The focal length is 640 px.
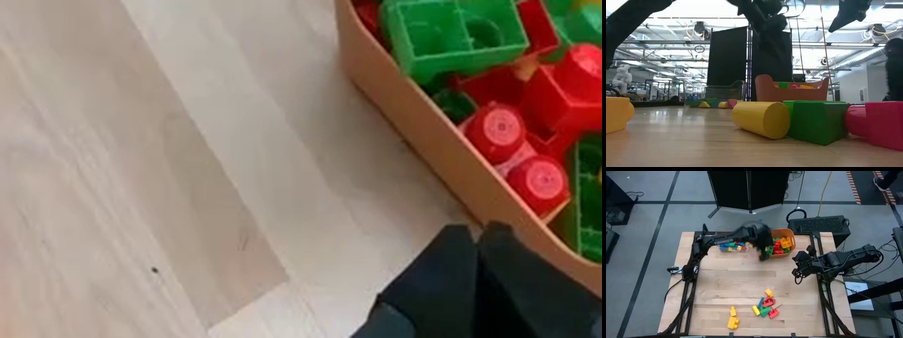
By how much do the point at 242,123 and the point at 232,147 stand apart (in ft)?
0.05

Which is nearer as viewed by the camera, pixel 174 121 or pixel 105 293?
pixel 105 293

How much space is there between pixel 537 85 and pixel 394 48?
0.08 metres

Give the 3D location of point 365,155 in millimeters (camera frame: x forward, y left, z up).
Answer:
(375, -39, 8)

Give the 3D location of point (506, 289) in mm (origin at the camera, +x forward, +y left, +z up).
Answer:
(77, -25, -15)

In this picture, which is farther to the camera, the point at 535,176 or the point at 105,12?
the point at 105,12

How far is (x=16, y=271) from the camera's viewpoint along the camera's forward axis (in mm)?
342

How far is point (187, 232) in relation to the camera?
1.159 ft

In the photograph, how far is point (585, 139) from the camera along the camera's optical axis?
332 millimetres

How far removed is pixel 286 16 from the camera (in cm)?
41.6

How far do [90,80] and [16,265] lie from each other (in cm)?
11.0

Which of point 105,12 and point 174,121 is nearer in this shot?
point 174,121

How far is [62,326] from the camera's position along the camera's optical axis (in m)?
0.33

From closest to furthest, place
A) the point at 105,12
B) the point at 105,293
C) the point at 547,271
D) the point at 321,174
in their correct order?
1. the point at 547,271
2. the point at 105,293
3. the point at 321,174
4. the point at 105,12

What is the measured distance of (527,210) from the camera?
0.28 meters

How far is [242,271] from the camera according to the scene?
1.132ft

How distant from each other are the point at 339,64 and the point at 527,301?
339 millimetres

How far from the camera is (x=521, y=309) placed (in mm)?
71

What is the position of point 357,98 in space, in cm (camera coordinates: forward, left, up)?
(39.1, -3.5, 4.4)

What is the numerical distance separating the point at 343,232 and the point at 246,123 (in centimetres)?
8.6

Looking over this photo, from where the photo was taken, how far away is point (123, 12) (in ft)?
1.35

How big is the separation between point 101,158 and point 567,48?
0.27 metres

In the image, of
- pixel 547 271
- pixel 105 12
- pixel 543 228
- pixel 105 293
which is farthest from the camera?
pixel 105 12
